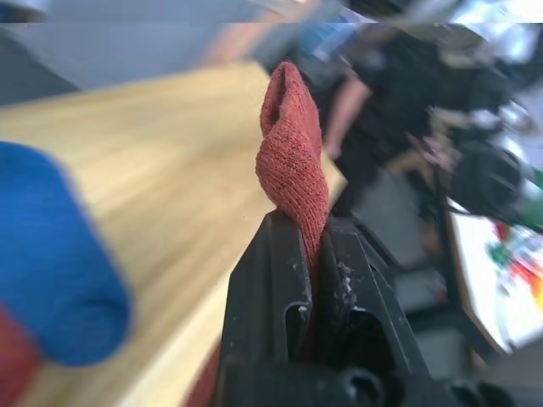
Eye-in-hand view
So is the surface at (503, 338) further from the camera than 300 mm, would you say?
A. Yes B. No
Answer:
A. Yes
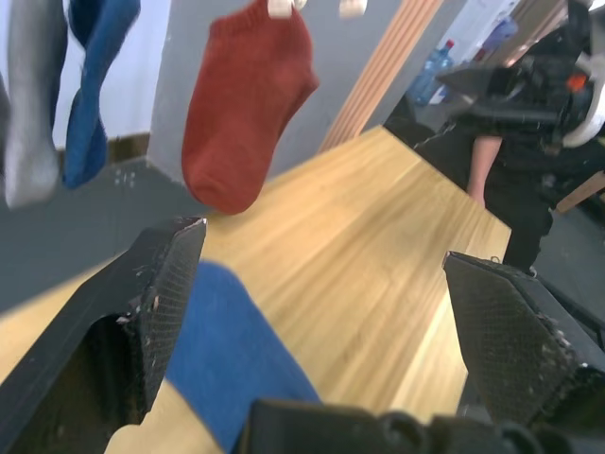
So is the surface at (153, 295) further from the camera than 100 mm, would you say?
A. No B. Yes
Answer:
A. No
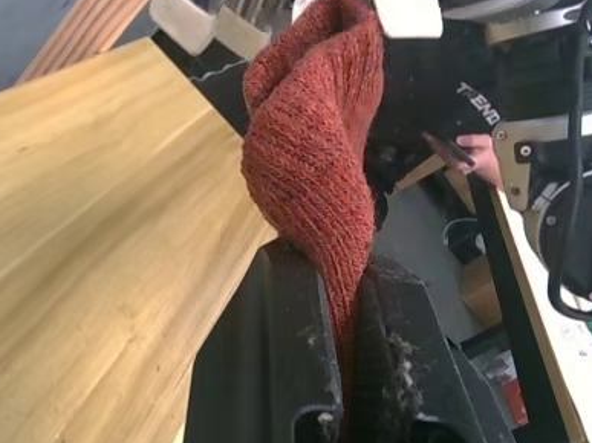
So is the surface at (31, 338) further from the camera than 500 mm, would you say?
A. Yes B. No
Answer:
B. No
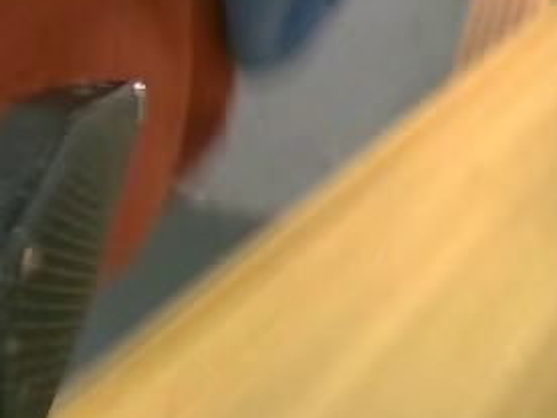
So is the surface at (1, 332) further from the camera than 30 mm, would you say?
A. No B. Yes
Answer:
B. Yes
